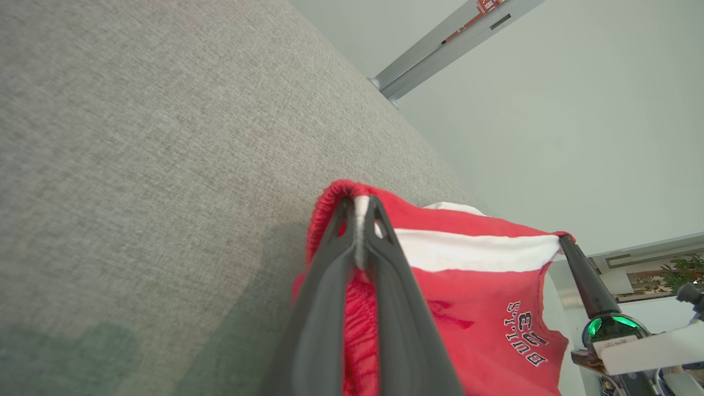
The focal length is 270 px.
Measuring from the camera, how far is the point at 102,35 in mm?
107

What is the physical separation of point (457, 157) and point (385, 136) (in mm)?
525

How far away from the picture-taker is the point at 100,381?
73 millimetres

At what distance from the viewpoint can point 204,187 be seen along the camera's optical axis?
114 mm

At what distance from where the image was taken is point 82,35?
0.333 ft

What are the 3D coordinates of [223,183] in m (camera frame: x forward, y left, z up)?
(0.120, 0.058, 0.002)

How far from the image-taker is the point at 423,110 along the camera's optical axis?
24.55 inches

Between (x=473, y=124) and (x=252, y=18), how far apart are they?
1.868 ft

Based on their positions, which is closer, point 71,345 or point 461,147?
point 71,345

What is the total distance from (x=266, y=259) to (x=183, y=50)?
0.11 metres

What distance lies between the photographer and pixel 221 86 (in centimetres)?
13.9

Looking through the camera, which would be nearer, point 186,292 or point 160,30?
point 186,292

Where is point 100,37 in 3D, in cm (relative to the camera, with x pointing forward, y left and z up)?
(10.6, 10.5, 6.2)

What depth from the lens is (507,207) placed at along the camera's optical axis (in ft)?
2.71

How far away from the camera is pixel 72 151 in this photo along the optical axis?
0.287 feet

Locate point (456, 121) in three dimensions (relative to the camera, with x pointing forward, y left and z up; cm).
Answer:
(62.8, -24.5, 15.5)

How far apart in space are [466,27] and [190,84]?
515 millimetres

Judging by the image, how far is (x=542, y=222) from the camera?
84.9 cm

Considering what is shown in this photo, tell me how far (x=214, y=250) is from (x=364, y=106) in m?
0.18

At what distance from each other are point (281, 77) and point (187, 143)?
0.08m

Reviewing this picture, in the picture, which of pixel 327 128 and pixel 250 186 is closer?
pixel 250 186

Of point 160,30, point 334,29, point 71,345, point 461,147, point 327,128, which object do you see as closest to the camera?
point 71,345

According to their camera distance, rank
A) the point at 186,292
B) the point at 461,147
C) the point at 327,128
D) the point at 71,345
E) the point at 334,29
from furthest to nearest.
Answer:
the point at 461,147 → the point at 334,29 → the point at 327,128 → the point at 186,292 → the point at 71,345
